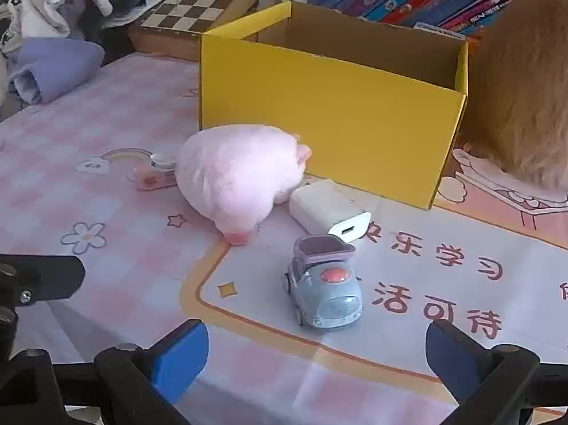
<question>The small blue-grey toy car at (324,288) or the yellow cardboard box at (375,97): which one is nearer the camera?</question>
<answer>The small blue-grey toy car</answer>
<question>Please work out how wide the pink plush toy at (235,172) is. Give it in cm. Round it.</question>
<answer>8 cm</answer>
<question>Work out how far the small blue-grey toy car at (324,288) is from the white charger block at (317,206). Give it in cm. Round it.</question>
<answer>9 cm</answer>
<question>How far is the pink plush toy at (235,172) from the yellow cardboard box at (375,97)? Give it in cm. Round it.</question>
<answer>13 cm</answer>
